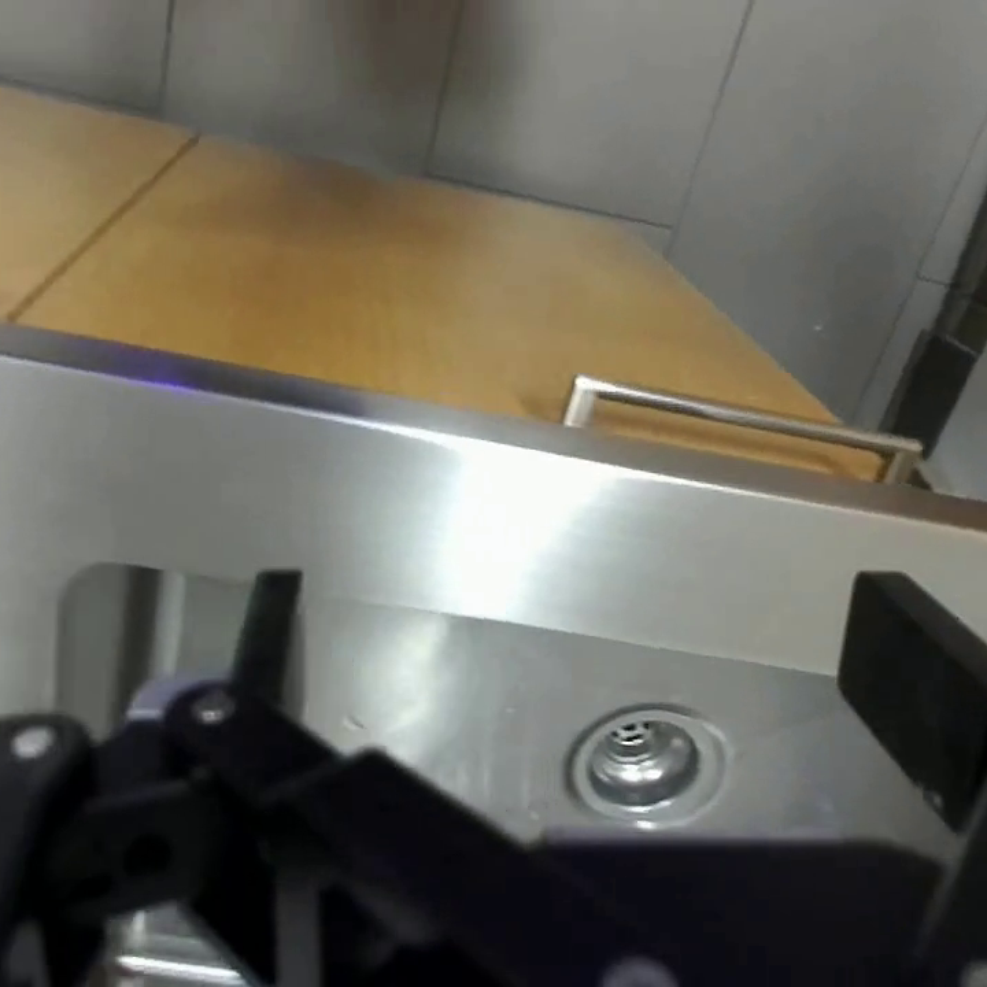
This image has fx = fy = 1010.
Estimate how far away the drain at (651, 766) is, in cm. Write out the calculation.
Physical size: about 12.1 cm
Edge pixels: (568, 766), (723, 766)
Size in the image = 723 - 568 = 155 px
Distance from the camera = focal length * physical size / size in the image = 1010 * 12.1 / 155 = 78.8 cm
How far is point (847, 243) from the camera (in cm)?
119.6
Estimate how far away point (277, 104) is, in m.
1.12
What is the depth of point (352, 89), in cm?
111.7
